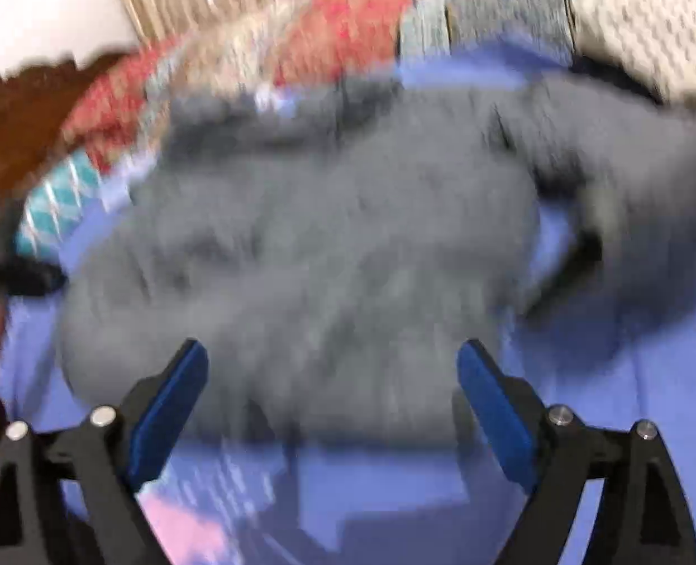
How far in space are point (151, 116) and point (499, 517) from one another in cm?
96.4

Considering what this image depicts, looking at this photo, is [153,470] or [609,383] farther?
[609,383]

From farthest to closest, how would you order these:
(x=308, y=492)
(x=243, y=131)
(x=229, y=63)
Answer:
(x=229, y=63)
(x=243, y=131)
(x=308, y=492)

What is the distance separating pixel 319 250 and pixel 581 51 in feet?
1.311

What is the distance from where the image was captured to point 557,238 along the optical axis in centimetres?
23.9

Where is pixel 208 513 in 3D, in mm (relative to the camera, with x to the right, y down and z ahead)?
(-94, 166, 186)

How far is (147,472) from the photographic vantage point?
0.209ft

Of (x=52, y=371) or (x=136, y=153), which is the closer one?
(x=52, y=371)

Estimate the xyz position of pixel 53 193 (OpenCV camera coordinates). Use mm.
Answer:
(-743, -211, 602)

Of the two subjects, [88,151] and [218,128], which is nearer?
[218,128]

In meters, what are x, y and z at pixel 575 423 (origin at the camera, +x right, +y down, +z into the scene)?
(0.057, 0.036, 0.067)

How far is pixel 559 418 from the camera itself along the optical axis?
0.228 feet

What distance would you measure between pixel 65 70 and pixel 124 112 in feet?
2.045

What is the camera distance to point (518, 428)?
74 millimetres

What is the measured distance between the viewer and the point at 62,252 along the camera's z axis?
0.600m

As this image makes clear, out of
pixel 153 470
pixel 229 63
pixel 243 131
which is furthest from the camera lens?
pixel 229 63

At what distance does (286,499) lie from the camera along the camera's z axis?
185 mm

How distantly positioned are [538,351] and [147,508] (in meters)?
0.313

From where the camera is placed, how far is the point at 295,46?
0.534 m

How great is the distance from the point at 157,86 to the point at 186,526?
3.080 feet

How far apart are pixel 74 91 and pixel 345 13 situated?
1117 millimetres

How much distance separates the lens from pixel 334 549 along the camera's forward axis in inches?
6.13

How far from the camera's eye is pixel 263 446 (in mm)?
213
